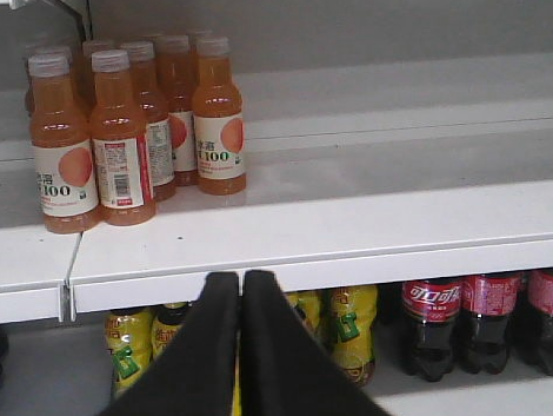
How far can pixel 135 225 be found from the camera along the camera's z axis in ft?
2.225

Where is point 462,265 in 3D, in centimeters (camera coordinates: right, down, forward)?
(19.5, 6.0, 63.5)

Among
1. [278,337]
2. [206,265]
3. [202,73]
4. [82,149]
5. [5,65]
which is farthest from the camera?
[5,65]

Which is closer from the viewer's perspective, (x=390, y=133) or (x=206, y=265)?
(x=206, y=265)

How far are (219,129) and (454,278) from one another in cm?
38.0

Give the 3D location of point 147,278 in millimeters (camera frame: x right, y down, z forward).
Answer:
(-129, 71, 580)

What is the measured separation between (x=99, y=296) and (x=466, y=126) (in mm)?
651

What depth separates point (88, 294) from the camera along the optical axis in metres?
0.575

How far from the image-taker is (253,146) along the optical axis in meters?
0.913

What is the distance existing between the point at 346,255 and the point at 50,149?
0.337 m

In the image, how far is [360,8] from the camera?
855 mm

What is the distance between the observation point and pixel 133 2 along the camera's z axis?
799mm

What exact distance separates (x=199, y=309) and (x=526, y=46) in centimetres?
95.5

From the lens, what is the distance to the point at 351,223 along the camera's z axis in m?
0.677

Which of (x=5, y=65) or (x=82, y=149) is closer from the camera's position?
(x=82, y=149)

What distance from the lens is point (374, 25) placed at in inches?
34.22

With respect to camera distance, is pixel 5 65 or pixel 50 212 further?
pixel 5 65

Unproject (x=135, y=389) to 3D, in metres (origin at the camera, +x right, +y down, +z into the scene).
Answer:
(-0.018, 0.023, 0.076)

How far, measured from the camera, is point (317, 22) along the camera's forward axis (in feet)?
2.800

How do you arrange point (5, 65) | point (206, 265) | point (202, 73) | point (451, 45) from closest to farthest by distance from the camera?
point (206, 265)
point (202, 73)
point (5, 65)
point (451, 45)

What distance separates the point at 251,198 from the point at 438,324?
1.052ft

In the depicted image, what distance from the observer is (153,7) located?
80.7cm

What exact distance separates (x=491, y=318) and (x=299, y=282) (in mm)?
375
